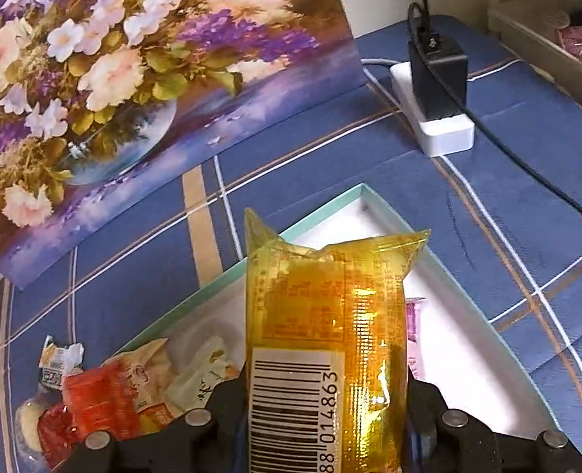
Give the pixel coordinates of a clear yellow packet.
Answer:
(321, 361)

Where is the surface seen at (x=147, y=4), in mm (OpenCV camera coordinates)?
(-140, -220, 251)

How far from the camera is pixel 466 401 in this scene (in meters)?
0.185

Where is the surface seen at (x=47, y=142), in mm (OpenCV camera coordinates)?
(-277, -111, 309)

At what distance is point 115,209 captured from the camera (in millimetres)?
396

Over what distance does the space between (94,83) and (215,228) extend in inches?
8.04

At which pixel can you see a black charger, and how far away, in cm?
[437,97], 24.6 cm

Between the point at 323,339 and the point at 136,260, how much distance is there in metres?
0.320

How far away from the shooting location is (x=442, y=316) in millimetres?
219

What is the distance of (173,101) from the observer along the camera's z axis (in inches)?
12.95

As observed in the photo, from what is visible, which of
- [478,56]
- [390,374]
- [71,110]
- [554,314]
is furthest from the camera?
[478,56]

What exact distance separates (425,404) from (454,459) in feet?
0.065

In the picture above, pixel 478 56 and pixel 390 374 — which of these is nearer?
pixel 390 374

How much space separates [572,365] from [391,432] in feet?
0.631

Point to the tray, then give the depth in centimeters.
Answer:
(456, 332), 20.9 centimeters

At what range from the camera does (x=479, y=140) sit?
0.912 ft

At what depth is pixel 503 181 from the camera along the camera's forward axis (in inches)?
9.87

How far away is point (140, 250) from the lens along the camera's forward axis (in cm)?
35.7

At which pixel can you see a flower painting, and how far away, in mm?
[91, 52], 265 mm

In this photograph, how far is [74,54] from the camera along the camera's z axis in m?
0.259

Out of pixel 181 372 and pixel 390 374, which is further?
pixel 181 372
